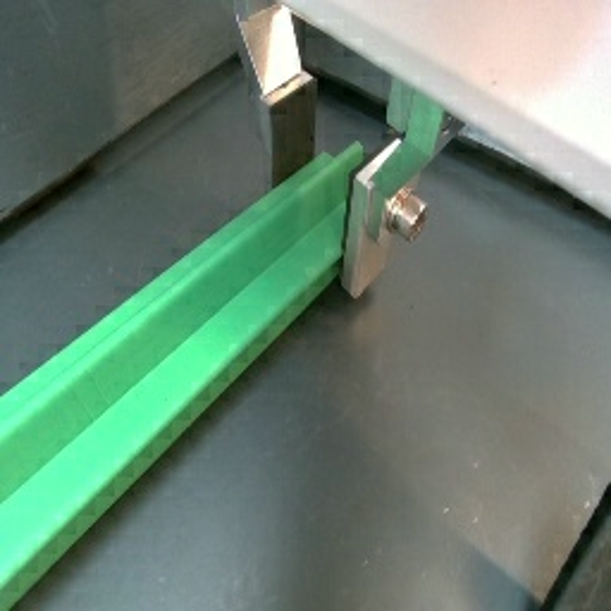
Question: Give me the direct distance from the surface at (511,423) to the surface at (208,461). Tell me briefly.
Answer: ~9.9 centimeters

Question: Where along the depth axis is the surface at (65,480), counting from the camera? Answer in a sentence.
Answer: The camera is 9.8 centimeters from the surface at (65,480).

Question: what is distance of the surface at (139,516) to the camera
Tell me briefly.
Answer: About 10.4 centimeters from the camera.

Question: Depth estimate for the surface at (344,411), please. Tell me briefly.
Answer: Depth: 12.3 centimeters.

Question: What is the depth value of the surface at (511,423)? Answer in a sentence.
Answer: That's 12.4 centimeters.

